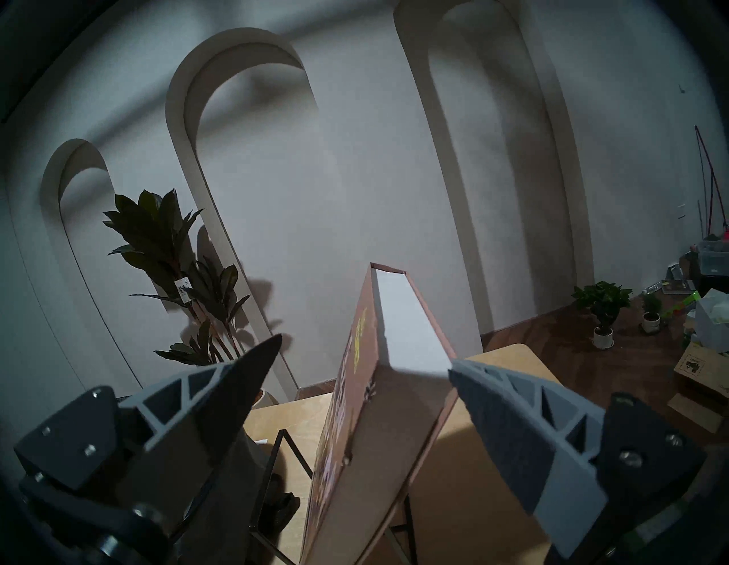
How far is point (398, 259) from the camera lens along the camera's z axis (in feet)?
4.931

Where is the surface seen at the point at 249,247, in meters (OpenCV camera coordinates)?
(-0.694, -0.212, 1.691)

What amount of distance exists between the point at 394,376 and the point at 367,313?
7.7cm

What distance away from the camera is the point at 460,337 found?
64.20 inches

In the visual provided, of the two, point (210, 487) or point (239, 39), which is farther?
point (239, 39)

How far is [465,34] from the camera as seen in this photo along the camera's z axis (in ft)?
4.368

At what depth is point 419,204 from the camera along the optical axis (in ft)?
4.664

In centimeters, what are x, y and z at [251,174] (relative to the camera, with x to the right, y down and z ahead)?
(-63.7, -62.8, 156.7)

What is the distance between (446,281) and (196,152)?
1.653 meters

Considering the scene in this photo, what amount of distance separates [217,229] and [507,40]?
204.8 centimetres

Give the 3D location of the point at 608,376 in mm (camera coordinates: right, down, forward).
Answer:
(1171, 443, 1112)

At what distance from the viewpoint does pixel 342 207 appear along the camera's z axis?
1.612m

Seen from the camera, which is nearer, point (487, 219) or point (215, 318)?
point (215, 318)

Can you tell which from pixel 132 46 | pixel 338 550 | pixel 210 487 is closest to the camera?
pixel 338 550

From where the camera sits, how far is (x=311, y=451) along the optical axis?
0.433 metres

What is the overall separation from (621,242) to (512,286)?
0.725 metres

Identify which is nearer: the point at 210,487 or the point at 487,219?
the point at 210,487

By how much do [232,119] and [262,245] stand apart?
753 mm

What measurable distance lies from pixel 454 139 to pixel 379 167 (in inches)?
20.13

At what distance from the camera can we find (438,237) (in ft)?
4.814

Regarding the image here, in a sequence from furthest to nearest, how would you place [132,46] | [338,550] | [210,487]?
[132,46] > [210,487] > [338,550]

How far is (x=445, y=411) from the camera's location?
127 mm

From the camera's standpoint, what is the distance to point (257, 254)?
1.703 m
